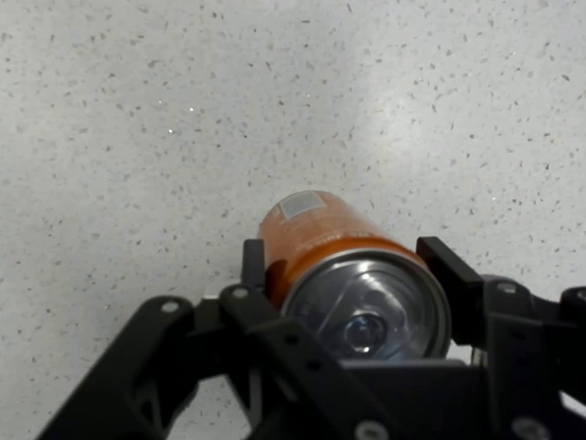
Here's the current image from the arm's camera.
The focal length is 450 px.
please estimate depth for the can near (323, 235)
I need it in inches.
~6.1 inches

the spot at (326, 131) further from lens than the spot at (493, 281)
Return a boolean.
True

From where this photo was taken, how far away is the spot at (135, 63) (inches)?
~8.3 inches

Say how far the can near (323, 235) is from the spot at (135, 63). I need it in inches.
~5.1 inches

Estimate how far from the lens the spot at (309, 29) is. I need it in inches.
~8.7 inches

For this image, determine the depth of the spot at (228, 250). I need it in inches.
~9.3 inches

